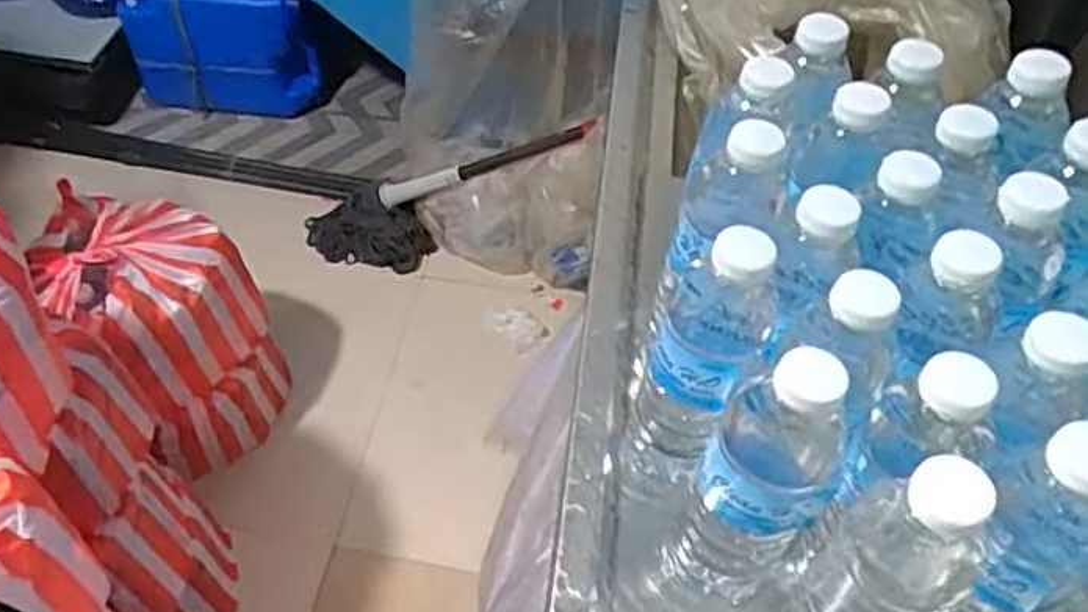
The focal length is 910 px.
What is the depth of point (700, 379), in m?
0.505
